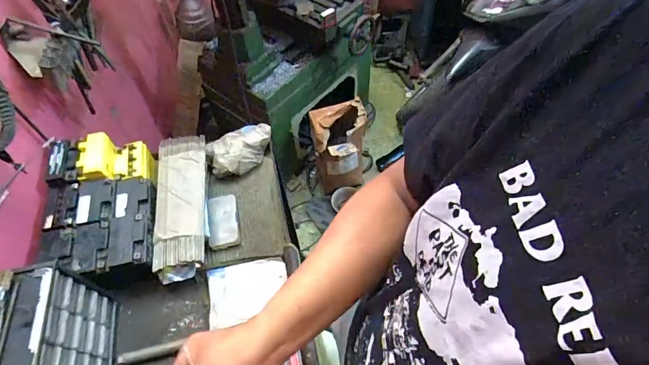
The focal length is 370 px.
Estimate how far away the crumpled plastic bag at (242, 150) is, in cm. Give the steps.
Edges: (207, 159), (271, 134)
Real size ≈ 17.6 cm
Size in pixels = √((271 - 207)² + (159 - 134)²) = 69 px
Depth = focal length × real size / size in pixels = 370 × 17.6 / 69 = 94.4 cm
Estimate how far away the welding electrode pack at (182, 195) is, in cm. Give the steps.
Edges: (181, 137), (178, 264)
Real size ≈ 28.9 cm
Size in pixels = √((181 - 178)² + (264 - 137)²) = 127 px
Depth = focal length × real size / size in pixels = 370 × 28.9 / 127 = 84.2 cm
